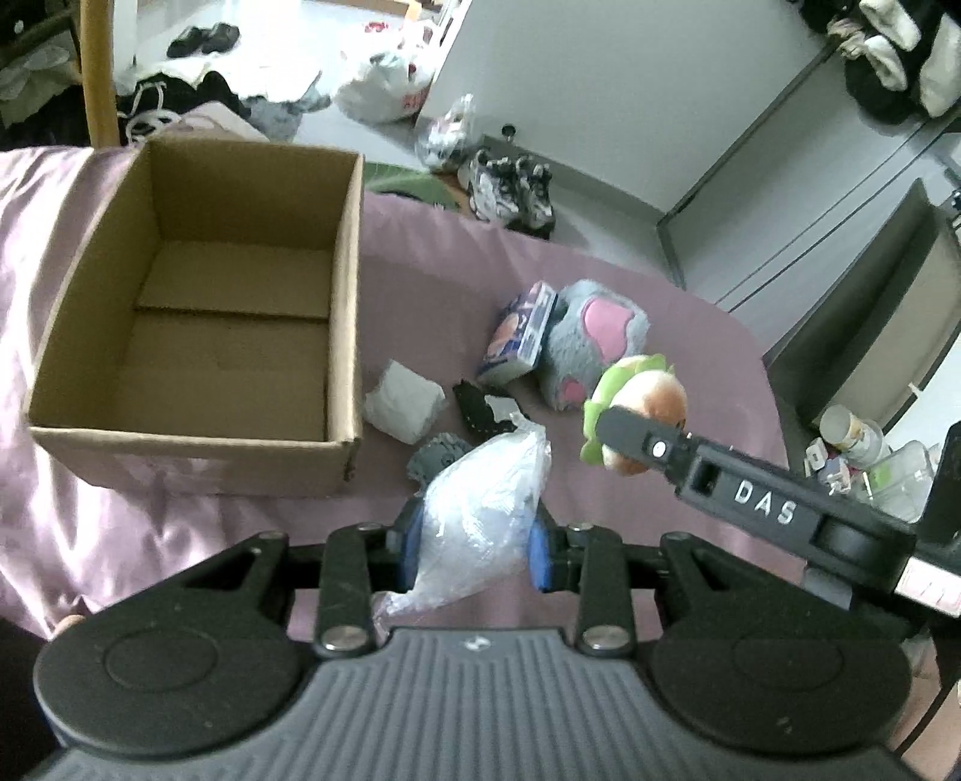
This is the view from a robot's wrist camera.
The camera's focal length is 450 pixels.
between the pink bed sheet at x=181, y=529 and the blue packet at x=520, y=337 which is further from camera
the blue packet
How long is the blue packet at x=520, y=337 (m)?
approx. 0.082 meters
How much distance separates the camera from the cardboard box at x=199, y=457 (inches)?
approx. 5.9 inches
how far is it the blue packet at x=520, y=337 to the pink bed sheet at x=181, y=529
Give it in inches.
approx. 9.3 inches
